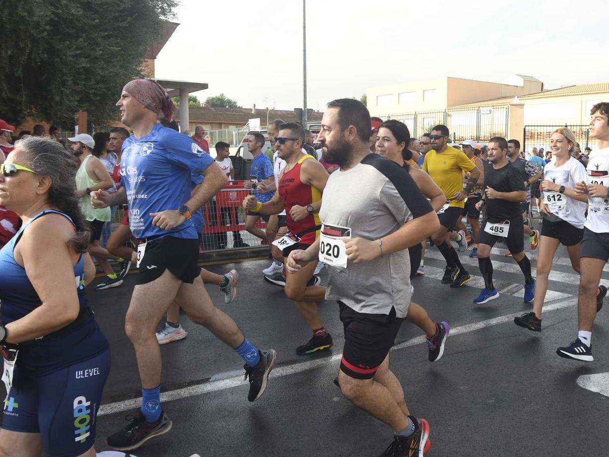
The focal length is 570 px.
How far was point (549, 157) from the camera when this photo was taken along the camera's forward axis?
69.6 ft

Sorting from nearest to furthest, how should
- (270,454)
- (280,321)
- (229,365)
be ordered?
(270,454), (229,365), (280,321)

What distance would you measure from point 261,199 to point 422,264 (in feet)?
8.86

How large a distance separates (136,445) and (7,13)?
39.9 feet

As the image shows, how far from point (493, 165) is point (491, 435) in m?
4.01

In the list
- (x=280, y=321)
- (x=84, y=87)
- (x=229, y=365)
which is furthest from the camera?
(x=84, y=87)

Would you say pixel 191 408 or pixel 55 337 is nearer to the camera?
pixel 55 337

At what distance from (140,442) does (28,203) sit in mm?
1770

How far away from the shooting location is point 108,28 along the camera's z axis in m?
15.1

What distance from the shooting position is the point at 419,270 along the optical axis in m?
8.08

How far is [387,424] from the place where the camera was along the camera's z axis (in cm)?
294

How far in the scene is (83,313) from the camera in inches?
96.0

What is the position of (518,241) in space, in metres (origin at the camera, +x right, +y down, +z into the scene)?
(2.51, 0.15, 6.41)

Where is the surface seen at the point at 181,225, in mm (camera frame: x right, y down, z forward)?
(-755, -26, 3645)

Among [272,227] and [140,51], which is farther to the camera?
[140,51]

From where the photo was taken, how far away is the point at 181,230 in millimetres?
3717

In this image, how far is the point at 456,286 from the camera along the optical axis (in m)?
7.25

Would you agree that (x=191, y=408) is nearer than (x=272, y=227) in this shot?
Yes

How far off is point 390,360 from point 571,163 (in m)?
2.82

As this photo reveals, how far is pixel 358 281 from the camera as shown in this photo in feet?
9.28

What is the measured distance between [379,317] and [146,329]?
1530mm

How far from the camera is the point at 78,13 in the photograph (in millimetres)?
13618

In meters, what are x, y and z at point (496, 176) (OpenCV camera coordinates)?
(2.31, -0.62, 6.56)
